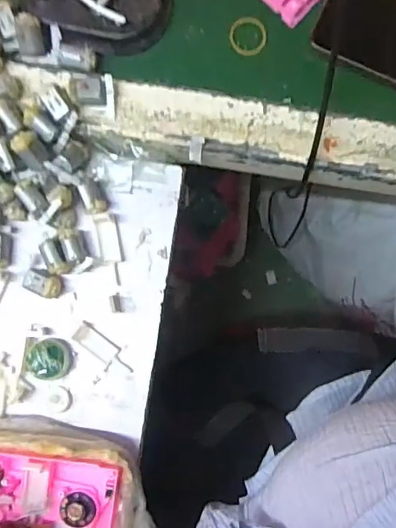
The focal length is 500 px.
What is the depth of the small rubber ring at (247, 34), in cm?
41.4
